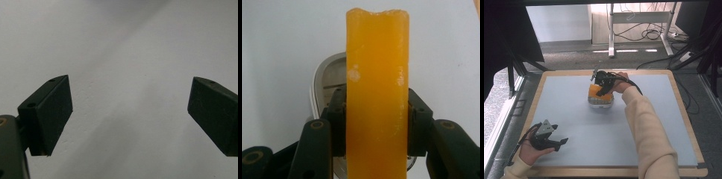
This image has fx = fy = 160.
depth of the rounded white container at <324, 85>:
15 cm
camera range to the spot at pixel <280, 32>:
20 cm
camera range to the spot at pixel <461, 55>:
23 cm
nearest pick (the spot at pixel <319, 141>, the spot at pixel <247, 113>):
The spot at pixel <319, 141>
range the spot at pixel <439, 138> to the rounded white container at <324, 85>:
11 cm
